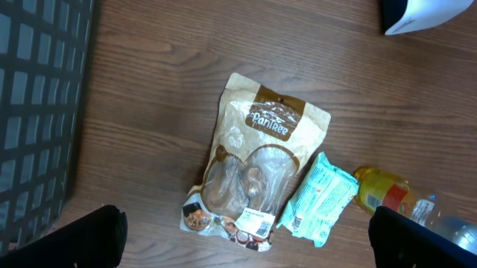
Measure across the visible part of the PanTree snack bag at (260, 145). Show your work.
Physical span ~ 21.3 cm
Opposite edges: (223, 237), (281, 95)
Span in the image = sqrt((281 - 223)**2 + (237 - 95)**2) = 153 px
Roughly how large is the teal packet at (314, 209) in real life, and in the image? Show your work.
Physical span ~ 11.5 cm
Opposite edges: (297, 236), (340, 169)
Span in the image = sqrt((340 - 297)**2 + (236 - 169)**2) = 80 px
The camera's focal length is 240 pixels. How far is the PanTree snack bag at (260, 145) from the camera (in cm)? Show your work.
Depth = focal length * physical span / span in the image = 240 * 21.3 / 153 = 33.4 cm
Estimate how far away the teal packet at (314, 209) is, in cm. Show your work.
Depth = focal length * physical span / span in the image = 240 * 11.5 / 80 = 34.5 cm
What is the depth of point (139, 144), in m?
0.341
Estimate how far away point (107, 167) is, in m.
0.341
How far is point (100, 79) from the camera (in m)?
0.328
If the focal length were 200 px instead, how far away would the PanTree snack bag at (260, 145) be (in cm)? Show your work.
Depth = focal length * physical span / span in the image = 200 * 21.3 / 153 = 27.8 cm
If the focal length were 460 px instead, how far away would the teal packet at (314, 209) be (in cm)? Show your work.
Depth = focal length * physical span / span in the image = 460 * 11.5 / 80 = 66.1 cm
